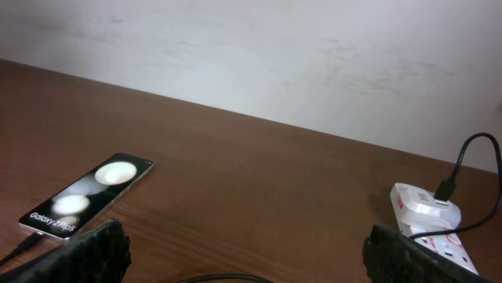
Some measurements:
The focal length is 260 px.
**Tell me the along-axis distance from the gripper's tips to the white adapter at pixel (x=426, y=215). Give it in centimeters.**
I'd say 18 centimeters.

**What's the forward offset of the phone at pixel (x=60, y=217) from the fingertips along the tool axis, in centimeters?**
16 centimeters or so.

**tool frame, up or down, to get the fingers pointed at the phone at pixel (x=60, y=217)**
You'd move down.

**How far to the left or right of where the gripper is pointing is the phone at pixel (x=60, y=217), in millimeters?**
Estimate: 222 millimeters left.

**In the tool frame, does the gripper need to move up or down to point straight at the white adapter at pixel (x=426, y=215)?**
Shift down.

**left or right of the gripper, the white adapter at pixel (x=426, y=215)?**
Pretty sure it's right.

